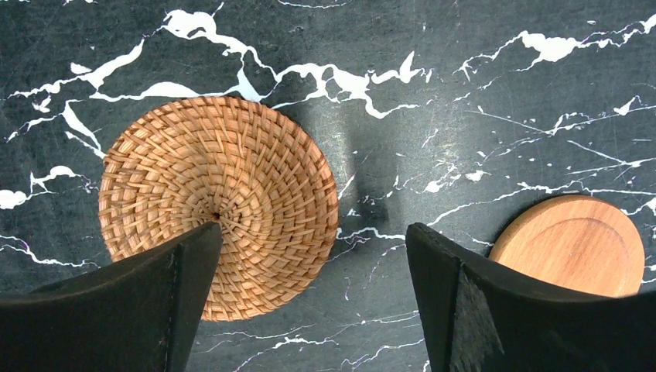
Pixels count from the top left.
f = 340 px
the smooth wooden disc @ (x=568, y=245) depth estimate (mm) = 174
estimated depth of pixel (x=272, y=33) (mm) = 142
depth of pixel (x=623, y=208) (mm) = 180
